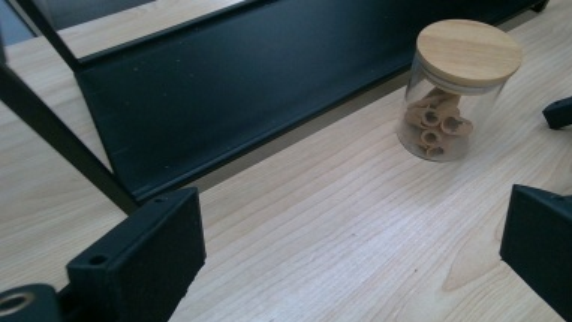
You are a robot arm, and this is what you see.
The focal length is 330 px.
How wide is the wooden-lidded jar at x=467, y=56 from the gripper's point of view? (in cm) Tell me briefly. The wooden-lidded jar at x=467, y=56: about 5.8 centimetres.
